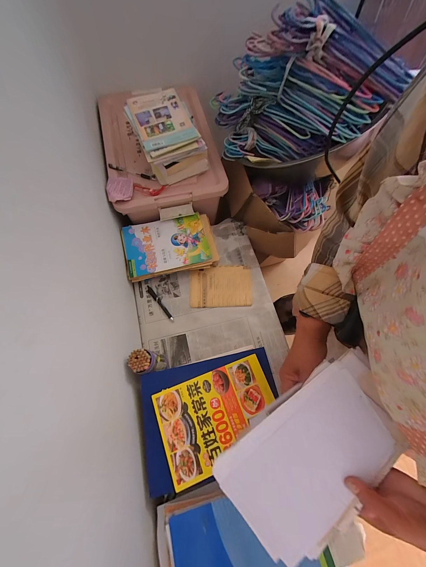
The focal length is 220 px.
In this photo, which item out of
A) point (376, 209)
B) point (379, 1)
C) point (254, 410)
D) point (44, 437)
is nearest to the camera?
point (376, 209)

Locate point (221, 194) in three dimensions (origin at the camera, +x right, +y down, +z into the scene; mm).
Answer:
(27, -284, 698)

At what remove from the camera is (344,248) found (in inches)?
10.01

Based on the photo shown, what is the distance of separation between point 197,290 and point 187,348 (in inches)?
7.24

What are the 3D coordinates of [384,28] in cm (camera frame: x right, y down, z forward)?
(62.5, -93.2, 80.0)

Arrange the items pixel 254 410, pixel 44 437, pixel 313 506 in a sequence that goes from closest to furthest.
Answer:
pixel 313 506, pixel 254 410, pixel 44 437

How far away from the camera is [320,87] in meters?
0.521

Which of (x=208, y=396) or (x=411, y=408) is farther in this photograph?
(x=208, y=396)

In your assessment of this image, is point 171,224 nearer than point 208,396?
No

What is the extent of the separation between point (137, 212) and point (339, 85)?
60.8 centimetres

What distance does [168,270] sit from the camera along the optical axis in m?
0.679

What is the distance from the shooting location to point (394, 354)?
224mm

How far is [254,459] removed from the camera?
28.0 centimetres

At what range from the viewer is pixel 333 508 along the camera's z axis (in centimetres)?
29.6

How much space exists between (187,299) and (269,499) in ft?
1.665

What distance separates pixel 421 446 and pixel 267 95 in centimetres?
78.1

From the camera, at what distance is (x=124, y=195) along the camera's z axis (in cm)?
64.2

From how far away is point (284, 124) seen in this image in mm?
598

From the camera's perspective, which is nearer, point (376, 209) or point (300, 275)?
point (376, 209)

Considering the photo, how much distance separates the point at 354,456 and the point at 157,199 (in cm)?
71.2

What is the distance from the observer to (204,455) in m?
0.424

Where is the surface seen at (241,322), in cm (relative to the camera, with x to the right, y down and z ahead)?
(8.8, 12.3, 68.4)

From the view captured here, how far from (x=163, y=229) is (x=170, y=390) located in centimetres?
48.9
